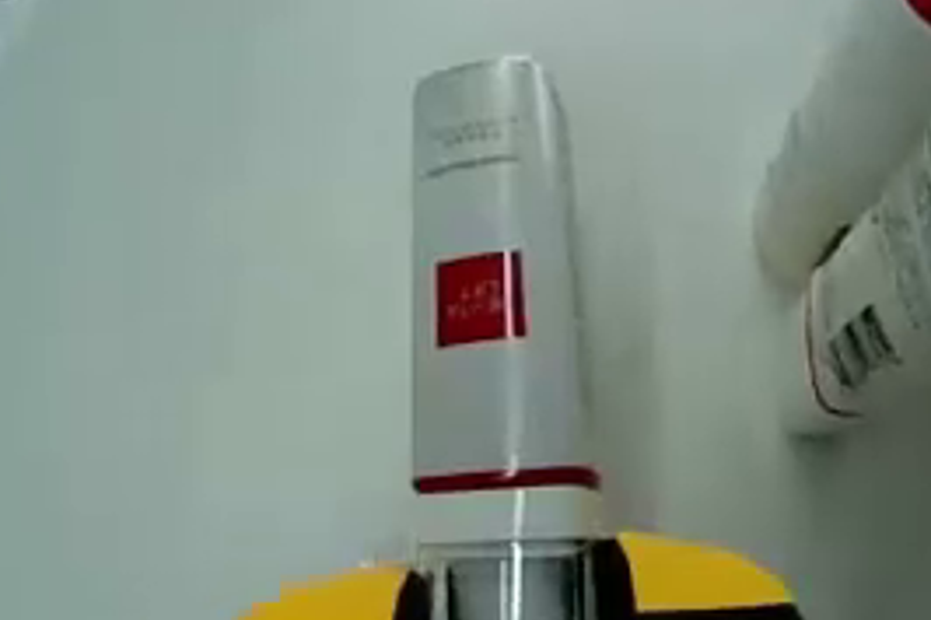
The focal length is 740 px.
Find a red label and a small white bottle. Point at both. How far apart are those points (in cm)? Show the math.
Red label: pixel (474, 288), depth ≈ 12.1 cm
Small white bottle: pixel (505, 481), depth ≈ 10.5 cm
Gap in the image plane ≈ 2.8 cm
Depth gap = 12.1 − 10.5 = 1.6 cm
Straight-line distance = √(gap in the image plane² + depth gap²) = √(2.8² + 1.6²) = 3.2 cm
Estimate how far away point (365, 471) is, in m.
0.205
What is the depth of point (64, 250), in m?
0.246
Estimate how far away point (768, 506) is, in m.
0.192
